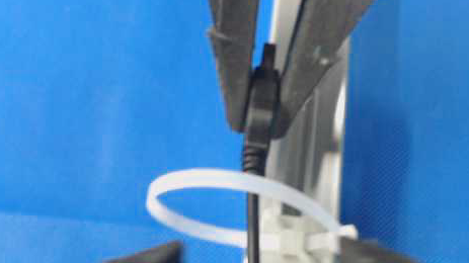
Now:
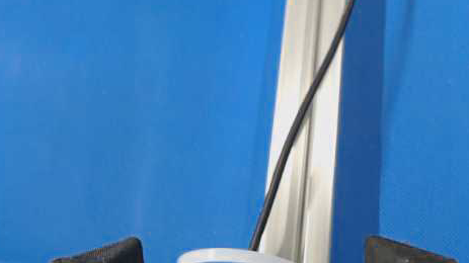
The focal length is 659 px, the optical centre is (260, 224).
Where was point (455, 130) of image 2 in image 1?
out of view
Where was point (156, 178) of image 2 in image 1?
[130, 107]
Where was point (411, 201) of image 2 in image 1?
[435, 136]
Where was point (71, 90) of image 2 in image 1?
[30, 5]
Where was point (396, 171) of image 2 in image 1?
[417, 101]
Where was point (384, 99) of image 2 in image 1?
[402, 18]
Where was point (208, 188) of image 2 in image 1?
[192, 119]
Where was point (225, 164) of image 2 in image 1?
[213, 91]
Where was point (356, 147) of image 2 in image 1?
[368, 73]
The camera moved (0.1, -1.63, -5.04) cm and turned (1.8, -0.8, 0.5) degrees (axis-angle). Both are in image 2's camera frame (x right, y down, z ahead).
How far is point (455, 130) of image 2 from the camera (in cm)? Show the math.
In image 1: out of view, so can't triangulate
Depth by eye ~ 32.3 cm
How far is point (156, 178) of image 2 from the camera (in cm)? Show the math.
In image 1: (130, 107)
Lens distortion: small
With the camera's turn undone = (130, 107) rotated by (-1.8, 0.8, -0.5) degrees = (139, 130)
Shift in y = 130 - 178 = -48 px
Pixels from centre = 130 - 224 = -94 px
Depth = (focal length * move down - pixels from centre * move ahead) / shift = (659 * (-1.63) - (-94) * (-5.04)) / (-48) = (-1074.17 - 473.76) / (-48) = -1547.93 / (-48) = 32.2 cm
